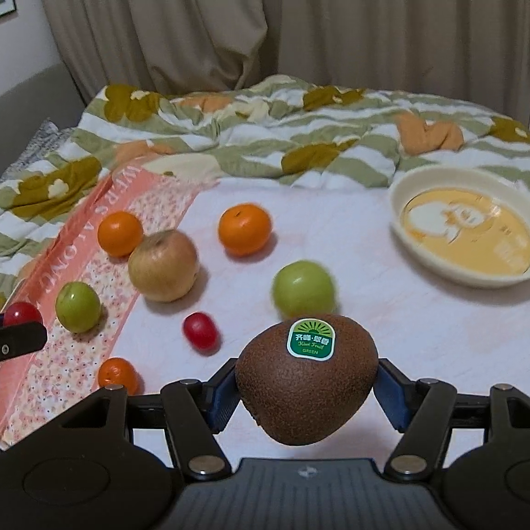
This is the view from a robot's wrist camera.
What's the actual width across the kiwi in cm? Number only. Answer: 5.5
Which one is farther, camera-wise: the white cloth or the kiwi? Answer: white cloth
